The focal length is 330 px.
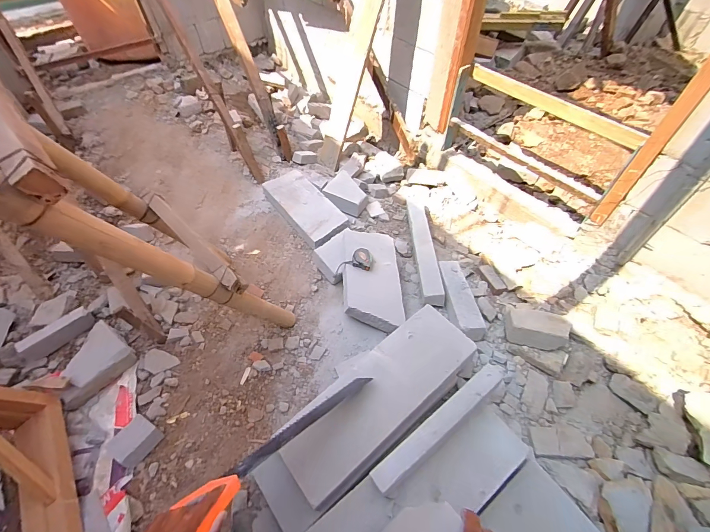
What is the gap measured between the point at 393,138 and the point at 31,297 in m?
1.945

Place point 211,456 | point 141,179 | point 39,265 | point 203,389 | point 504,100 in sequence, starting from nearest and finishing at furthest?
point 211,456
point 203,389
point 39,265
point 141,179
point 504,100

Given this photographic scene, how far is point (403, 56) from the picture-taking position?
5.784 ft

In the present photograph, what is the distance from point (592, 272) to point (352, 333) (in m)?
1.091

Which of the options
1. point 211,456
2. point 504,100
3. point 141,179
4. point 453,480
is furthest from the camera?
point 504,100

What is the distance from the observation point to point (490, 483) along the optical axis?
786mm

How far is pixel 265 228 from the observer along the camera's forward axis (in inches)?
62.53

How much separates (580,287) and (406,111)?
1.273 m

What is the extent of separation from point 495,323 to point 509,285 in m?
0.174

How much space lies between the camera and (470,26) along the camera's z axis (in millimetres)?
1428

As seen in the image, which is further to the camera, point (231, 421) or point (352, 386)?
point (231, 421)

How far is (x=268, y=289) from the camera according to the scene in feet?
4.501

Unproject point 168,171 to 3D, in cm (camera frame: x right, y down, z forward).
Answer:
(-100.8, -50.9, 181.0)

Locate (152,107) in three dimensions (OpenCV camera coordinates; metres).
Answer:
(-1.421, -1.113, 2.343)

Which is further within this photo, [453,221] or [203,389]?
[453,221]

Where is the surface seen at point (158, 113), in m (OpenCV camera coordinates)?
(-1.349, -1.048, 2.291)

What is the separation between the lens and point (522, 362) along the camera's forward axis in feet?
3.809

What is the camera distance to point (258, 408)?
107.0 centimetres

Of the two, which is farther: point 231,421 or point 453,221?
point 453,221

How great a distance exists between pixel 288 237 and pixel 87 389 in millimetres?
893

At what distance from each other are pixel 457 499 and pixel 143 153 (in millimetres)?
2151

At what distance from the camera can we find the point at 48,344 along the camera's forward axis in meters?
1.166

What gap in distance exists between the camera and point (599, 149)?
6.058ft
